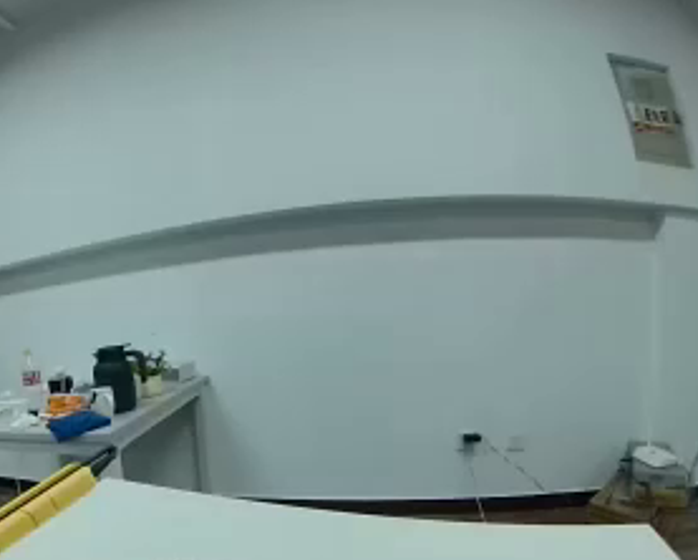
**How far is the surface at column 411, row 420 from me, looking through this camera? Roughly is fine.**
about 1.7 m

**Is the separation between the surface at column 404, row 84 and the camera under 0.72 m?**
no

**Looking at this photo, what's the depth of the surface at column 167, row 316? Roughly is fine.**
about 1.7 m

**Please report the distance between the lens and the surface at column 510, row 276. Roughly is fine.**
about 1.8 m

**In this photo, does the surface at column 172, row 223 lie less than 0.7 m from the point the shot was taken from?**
no

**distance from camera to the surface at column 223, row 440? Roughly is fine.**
about 1.7 m

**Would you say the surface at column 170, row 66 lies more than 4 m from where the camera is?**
no

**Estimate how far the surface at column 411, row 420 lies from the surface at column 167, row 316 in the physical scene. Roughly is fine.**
about 1.3 m

